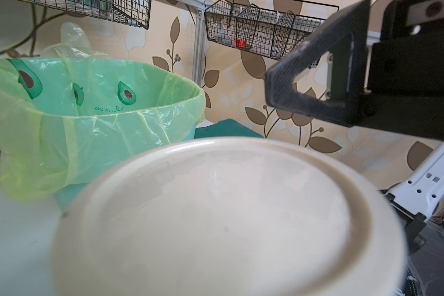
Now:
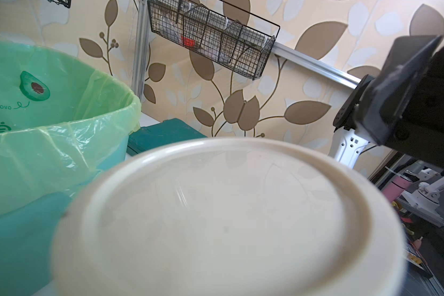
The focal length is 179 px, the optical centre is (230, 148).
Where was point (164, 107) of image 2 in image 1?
[219, 110]
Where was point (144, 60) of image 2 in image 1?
[200, 70]
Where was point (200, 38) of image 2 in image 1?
[252, 37]
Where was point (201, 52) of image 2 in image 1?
[254, 49]
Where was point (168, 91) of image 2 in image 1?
[221, 95]
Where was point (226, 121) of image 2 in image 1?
[279, 118]
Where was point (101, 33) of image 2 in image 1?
[168, 50]
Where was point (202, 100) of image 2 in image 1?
[254, 99]
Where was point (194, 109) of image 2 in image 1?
[246, 109]
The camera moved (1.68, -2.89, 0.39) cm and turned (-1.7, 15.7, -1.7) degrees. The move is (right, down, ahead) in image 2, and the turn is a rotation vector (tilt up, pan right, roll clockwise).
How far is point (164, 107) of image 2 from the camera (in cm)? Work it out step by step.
Match in image 1: (219, 110)
Lens distortion: small
Without the rotation = (219, 110) rotated by (1.7, -15.7, 1.7) degrees = (169, 101)
Disparity in y = 101 - 107 = -6 px, too small to triangulate
Depth by eye ~ 82.3 cm
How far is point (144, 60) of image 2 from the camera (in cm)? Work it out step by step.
Match in image 1: (200, 70)
Lens distortion: small, but non-square pixels can throw off triangulation
Depth by eye ~ 76.1 cm
